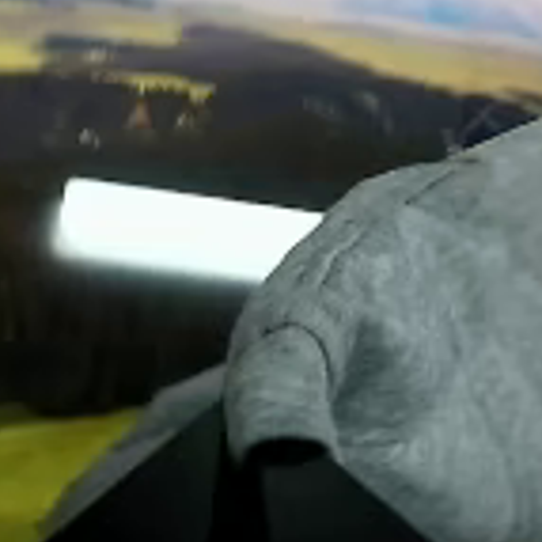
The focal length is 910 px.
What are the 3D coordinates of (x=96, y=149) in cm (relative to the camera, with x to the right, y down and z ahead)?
(-10.5, -7.3, 54.4)

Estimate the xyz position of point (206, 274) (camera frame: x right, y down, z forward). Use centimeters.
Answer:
(-3.8, 0.2, 53.9)

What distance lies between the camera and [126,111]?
55.9 centimetres

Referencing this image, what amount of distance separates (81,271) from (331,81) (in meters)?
0.22

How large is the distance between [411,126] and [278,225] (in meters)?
0.13

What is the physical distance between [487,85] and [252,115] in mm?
186

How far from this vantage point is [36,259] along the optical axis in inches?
19.99

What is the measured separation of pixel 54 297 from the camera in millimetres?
504

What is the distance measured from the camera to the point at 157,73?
1.886ft

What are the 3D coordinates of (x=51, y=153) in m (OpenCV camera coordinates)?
(-0.130, -0.070, 0.533)

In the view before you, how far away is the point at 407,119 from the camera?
63.3cm

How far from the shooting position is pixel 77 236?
1.711 feet

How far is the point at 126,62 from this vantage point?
22.43 inches

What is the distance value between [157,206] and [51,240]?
2.69 inches

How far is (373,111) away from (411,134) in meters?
0.03

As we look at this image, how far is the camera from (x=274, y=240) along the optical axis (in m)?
0.56

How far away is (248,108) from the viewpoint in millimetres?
592

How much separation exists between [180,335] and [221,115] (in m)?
0.15
